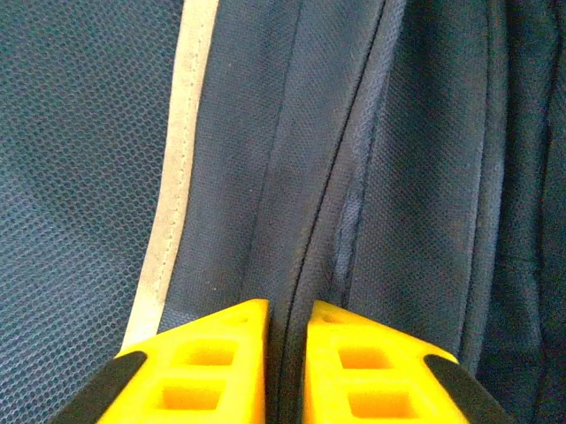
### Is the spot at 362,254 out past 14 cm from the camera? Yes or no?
no

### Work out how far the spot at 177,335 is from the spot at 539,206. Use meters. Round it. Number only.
0.12

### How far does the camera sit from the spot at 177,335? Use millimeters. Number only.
71

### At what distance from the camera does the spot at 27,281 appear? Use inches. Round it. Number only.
5

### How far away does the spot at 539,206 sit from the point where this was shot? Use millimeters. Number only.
115

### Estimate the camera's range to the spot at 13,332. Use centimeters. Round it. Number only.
11

